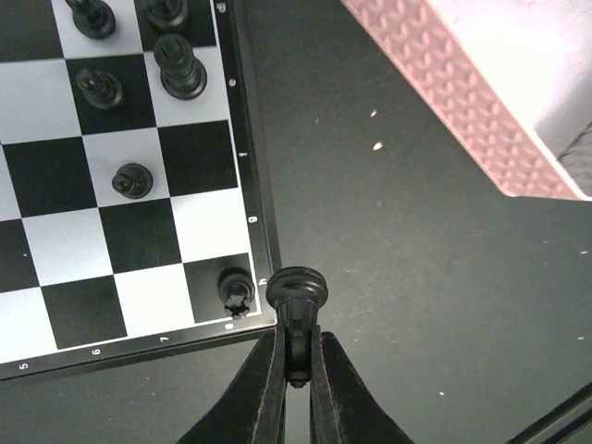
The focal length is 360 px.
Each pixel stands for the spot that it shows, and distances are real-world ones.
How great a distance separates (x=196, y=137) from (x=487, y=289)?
0.634ft

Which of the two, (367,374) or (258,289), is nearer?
(258,289)

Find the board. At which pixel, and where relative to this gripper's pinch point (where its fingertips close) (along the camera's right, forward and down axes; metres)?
(198, 227), offset (-0.047, 0.075, -0.032)

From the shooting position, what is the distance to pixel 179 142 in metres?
0.163

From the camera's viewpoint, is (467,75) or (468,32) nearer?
(467,75)

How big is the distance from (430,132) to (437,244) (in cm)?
6.5

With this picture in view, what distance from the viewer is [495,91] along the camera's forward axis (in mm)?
154

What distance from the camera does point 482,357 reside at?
0.765 feet

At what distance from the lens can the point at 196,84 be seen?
15.3 cm

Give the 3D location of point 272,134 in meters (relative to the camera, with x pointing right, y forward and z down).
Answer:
(-0.013, 0.186, -0.046)

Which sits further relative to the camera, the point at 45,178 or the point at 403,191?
the point at 403,191

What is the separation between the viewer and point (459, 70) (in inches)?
6.33

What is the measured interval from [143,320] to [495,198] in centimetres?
20.7

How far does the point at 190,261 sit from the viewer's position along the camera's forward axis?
0.566 ft

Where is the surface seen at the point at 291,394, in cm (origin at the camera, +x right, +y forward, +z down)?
(-0.4, 21.2, 10.0)

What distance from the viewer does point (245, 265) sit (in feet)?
0.584

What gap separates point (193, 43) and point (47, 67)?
0.199 ft

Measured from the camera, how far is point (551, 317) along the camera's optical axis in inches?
9.40
